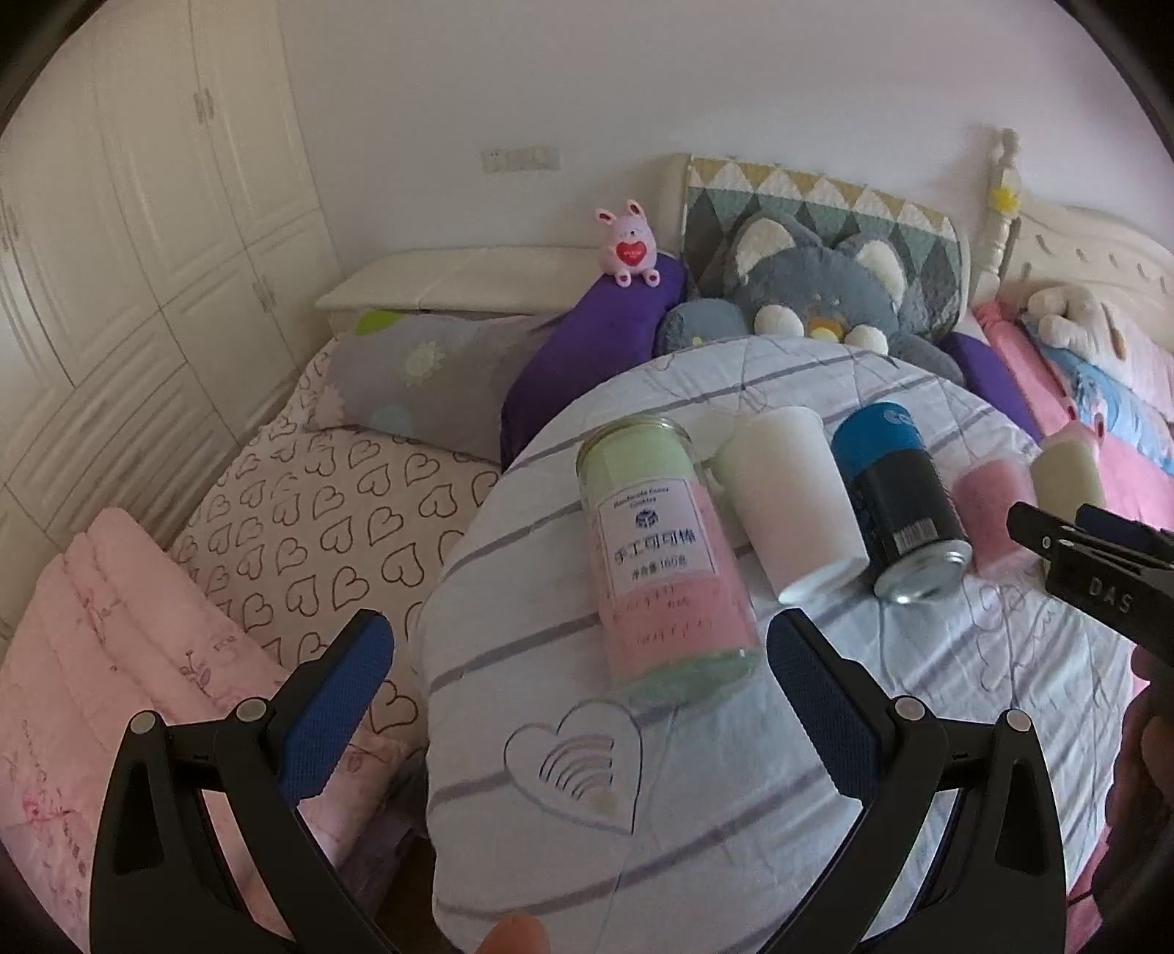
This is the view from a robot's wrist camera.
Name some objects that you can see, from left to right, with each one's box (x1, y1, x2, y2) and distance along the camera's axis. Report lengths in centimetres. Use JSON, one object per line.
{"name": "gray floral pillow", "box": [310, 311, 558, 462], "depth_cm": 89.4}
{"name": "purple pillow", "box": [500, 254, 685, 467], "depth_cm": 67.4}
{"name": "clear plastic jar", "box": [576, 415, 762, 704], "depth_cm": 15.7}
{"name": "pink bunny toy", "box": [597, 200, 660, 288], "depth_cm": 74.1}
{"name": "gray plush toy", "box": [653, 298, 753, 357], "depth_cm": 74.1}
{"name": "white cup", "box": [711, 407, 869, 606], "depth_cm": 20.5}
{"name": "gray plush toy", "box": [725, 215, 963, 385], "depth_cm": 71.8}
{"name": "blue black can", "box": [831, 402, 972, 603], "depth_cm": 17.2}

